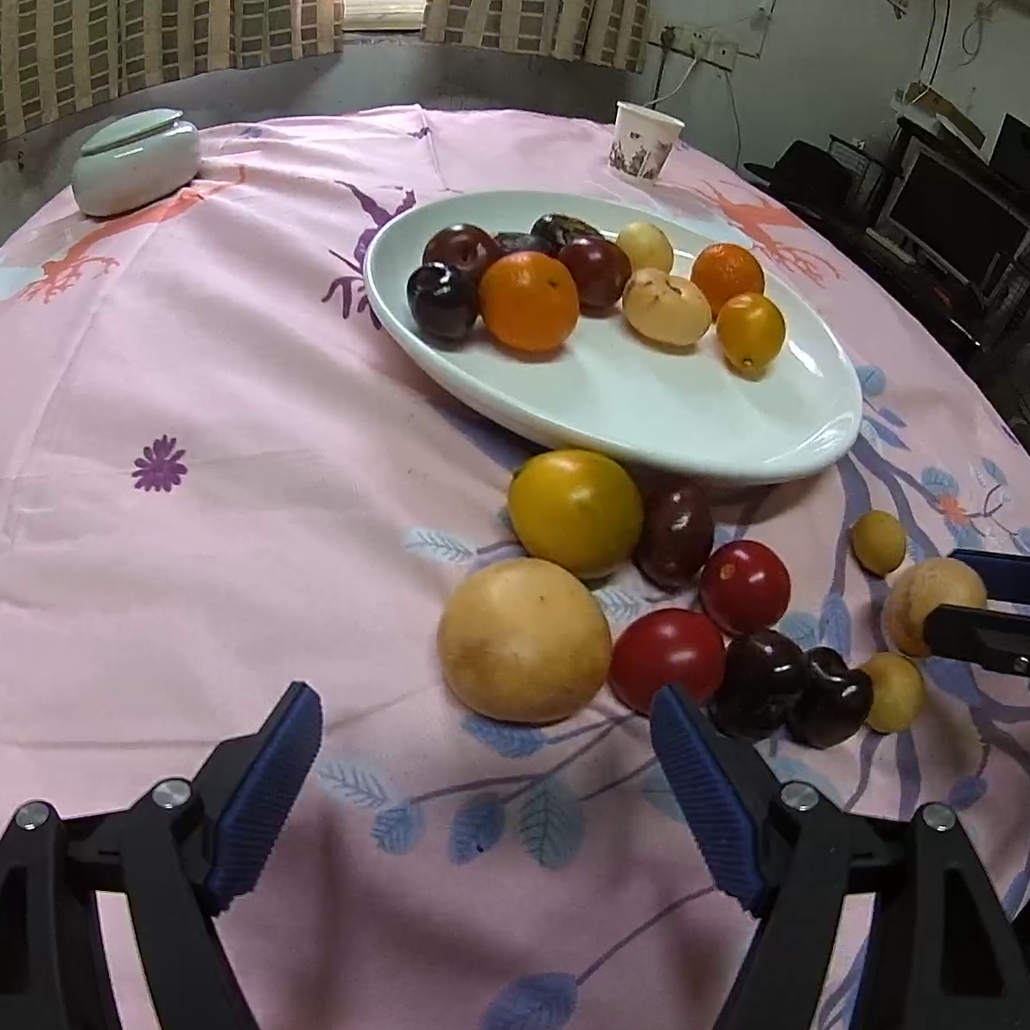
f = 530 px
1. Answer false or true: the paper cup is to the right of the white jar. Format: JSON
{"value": "true"}
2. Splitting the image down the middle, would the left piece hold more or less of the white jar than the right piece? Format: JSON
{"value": "more"}
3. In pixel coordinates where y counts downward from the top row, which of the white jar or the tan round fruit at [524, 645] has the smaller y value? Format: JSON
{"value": "the white jar"}
